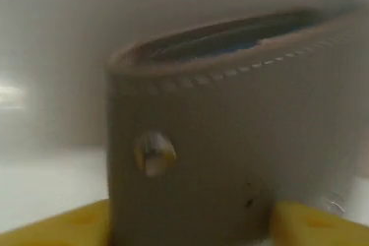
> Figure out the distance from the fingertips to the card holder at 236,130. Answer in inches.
Estimated at 1.1 inches.
